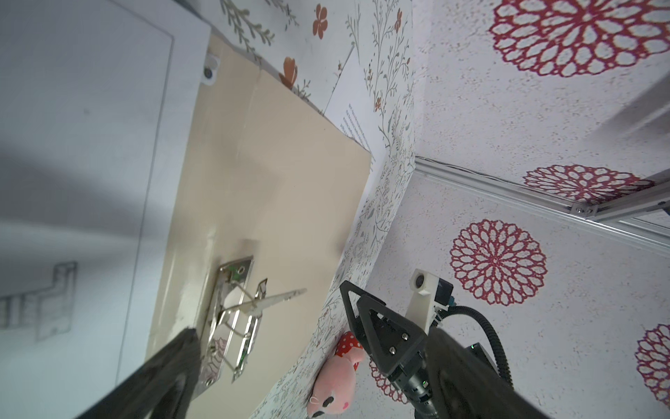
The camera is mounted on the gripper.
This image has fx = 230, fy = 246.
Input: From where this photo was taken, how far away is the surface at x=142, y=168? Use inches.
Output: It's about 3.5 inches away.
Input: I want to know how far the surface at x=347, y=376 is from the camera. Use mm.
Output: About 517 millimeters from the camera.
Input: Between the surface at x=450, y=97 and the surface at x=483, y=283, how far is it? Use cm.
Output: Somewhere around 46.3 centimeters.
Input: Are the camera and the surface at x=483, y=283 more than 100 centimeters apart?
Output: Nope
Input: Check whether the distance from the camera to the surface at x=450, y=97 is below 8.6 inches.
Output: Nope
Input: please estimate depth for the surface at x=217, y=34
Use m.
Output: Looks like 0.096 meters.
